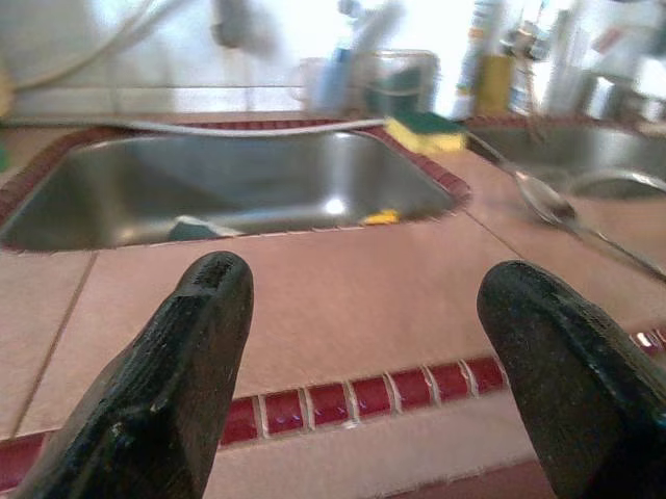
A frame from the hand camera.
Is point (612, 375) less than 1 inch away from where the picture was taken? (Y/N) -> N
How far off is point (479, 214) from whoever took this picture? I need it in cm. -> Around 35.1 centimetres
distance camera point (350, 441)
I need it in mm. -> Around 184 millimetres
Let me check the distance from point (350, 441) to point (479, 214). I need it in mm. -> Around 231 millimetres
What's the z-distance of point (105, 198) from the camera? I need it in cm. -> Around 53.0 centimetres
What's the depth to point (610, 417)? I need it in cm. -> Around 6.1 centimetres
